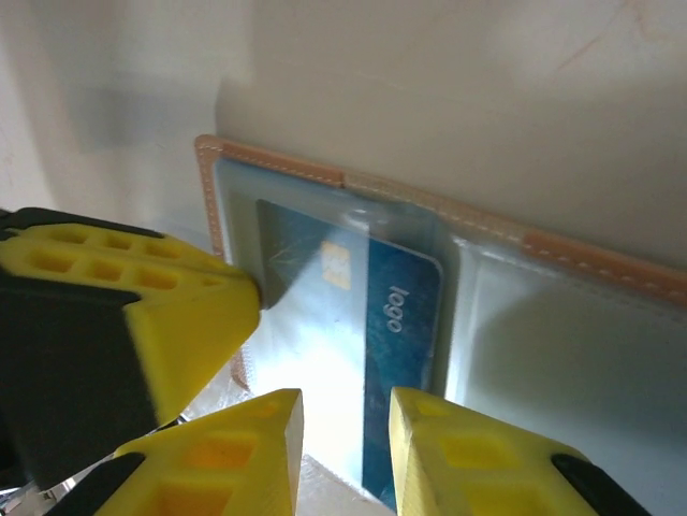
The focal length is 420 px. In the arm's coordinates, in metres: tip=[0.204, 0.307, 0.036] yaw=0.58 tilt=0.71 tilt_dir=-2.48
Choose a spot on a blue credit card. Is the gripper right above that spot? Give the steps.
Blue credit card: at (370, 287)
Where the gripper would land: (393, 366)
Offset right in the image ≈ -0.008 m
Offset up in the image ≈ 0.020 m
Image right, in the arm's axes = (cos(yaw), sin(yaw)) = (cos(0.58), sin(0.58)) = (0.836, 0.548)
Image up, in the arm's axes = (-sin(yaw), cos(yaw)) = (-0.548, 0.836)
Move = offset right · image right + offset up · image up = -0.008 · (0.836, 0.548) + 0.020 · (-0.548, 0.836) = (-0.018, 0.012) m
Target = tip + move = (0.204, 0.307) + (-0.018, 0.012) = (0.186, 0.319) m
Length of the move = √((-0.018)² + 0.012²) = 0.022 m
Lined up (within 0.02 m)? 0.022 ≥ 0.02, so no
